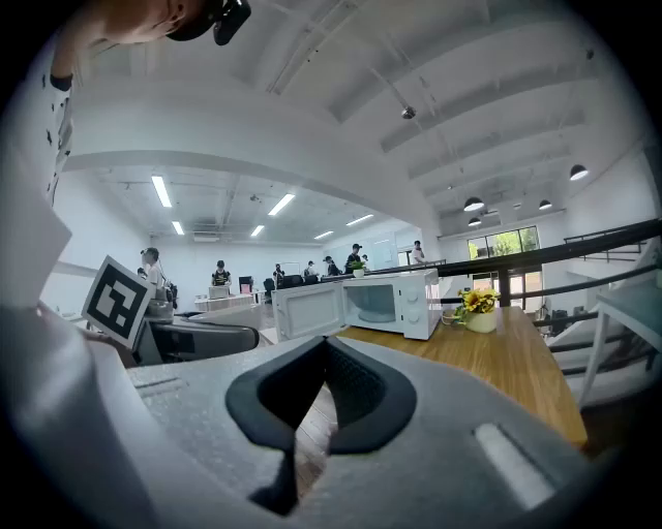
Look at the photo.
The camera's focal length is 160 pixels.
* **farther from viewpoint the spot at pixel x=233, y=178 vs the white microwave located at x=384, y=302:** spot at pixel x=233, y=178
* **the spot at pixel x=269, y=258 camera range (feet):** 19
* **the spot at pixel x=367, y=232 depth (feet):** 18
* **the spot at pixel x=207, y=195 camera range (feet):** 11
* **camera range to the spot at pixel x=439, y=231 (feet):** 17
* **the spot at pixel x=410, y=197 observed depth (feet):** 12
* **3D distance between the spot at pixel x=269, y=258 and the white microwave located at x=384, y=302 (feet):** 18
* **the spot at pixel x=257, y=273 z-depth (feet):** 18
